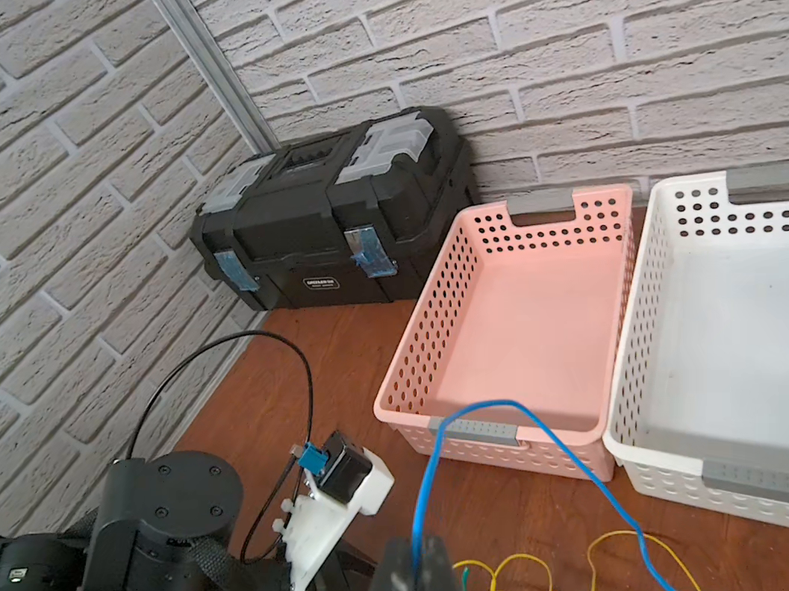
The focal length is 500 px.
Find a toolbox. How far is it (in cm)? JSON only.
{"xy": [322, 227], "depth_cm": 62.7}
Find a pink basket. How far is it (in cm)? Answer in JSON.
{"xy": [516, 320], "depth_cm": 57.4}
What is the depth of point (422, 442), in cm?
48.2
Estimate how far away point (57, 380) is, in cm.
65.5
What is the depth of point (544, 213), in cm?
59.5
